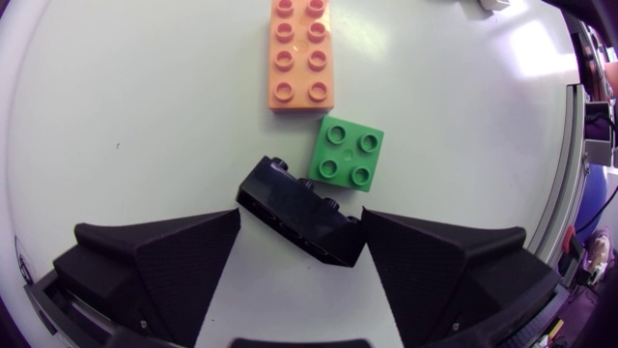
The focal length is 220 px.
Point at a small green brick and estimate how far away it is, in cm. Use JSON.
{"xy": [346, 153], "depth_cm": 10.3}
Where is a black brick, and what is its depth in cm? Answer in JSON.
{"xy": [290, 209], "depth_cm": 9.6}
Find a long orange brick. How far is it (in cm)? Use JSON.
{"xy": [303, 53], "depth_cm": 9.9}
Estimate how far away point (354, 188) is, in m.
0.104
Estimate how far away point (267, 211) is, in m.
0.097
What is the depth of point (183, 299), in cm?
5.8
